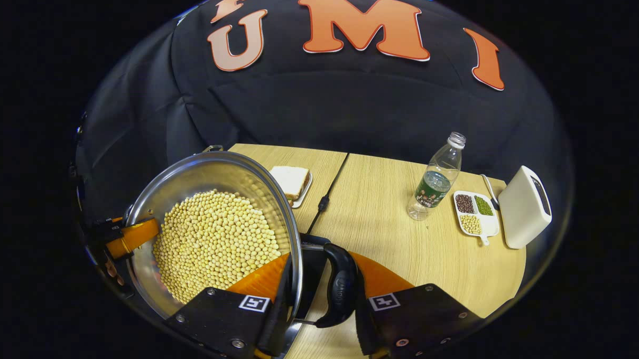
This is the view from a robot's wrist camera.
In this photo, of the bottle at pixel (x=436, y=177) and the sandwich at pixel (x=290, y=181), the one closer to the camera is the bottle.
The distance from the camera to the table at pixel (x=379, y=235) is 31.7 centimeters.
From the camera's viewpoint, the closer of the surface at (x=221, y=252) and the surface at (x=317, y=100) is the surface at (x=221, y=252).
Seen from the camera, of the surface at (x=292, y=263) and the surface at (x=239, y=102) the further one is the surface at (x=239, y=102).
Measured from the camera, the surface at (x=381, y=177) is 44.8 centimeters away.
